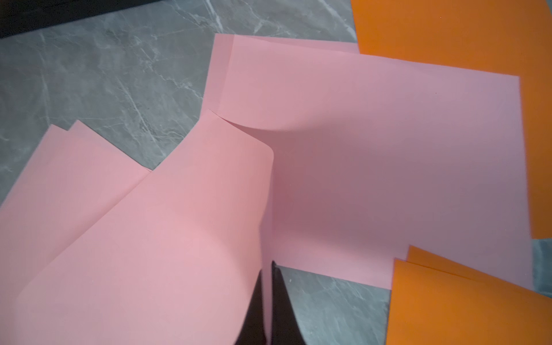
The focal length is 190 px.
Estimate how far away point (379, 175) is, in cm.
18.6
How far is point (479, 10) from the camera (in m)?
0.215
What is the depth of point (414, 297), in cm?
16.5
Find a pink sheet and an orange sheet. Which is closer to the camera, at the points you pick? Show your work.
Pink sheet: pixel (395, 139), depth ≈ 19.2 cm
Orange sheet: pixel (461, 306), depth ≈ 16.2 cm
Comparison: 16.2 < 19.2
Closer to the camera: orange sheet
